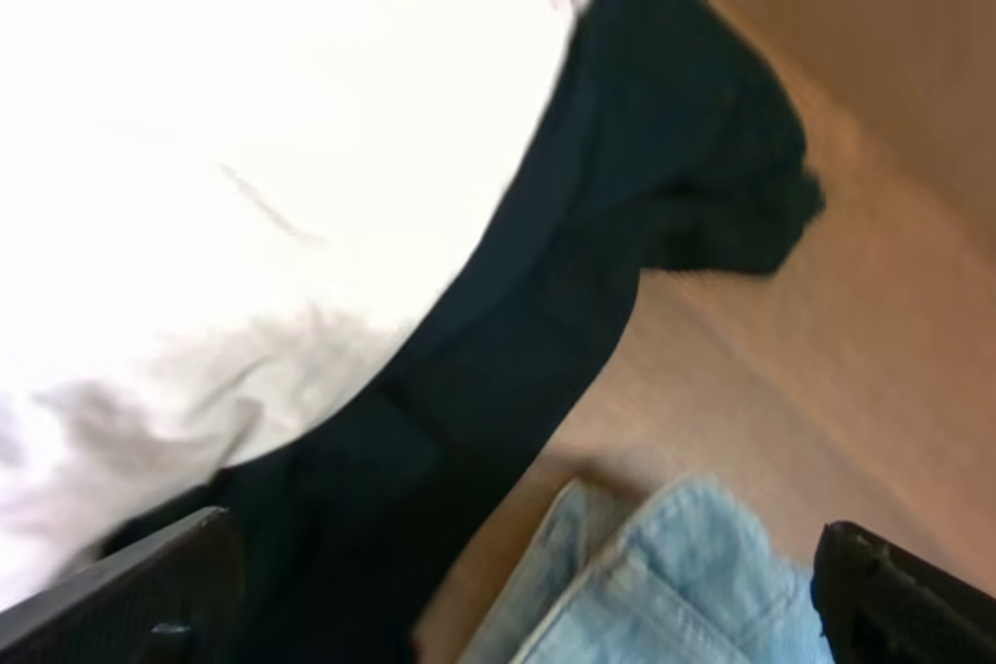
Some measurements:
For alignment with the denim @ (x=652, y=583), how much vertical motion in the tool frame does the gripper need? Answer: 14.0 cm down
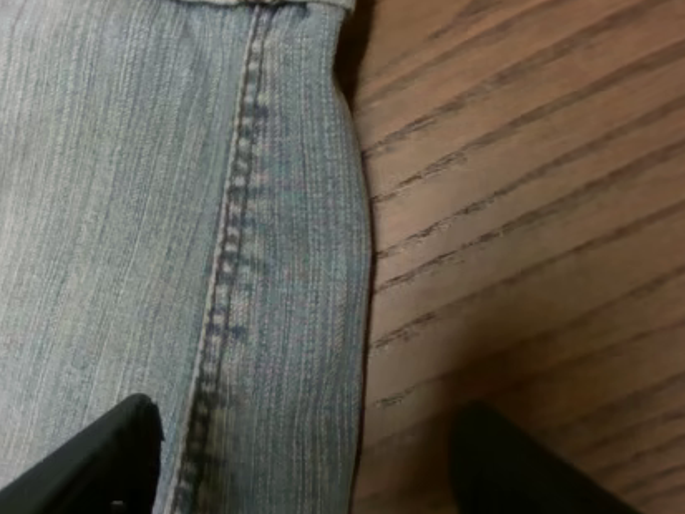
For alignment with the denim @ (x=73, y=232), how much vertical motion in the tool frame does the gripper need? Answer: 1.7 cm up
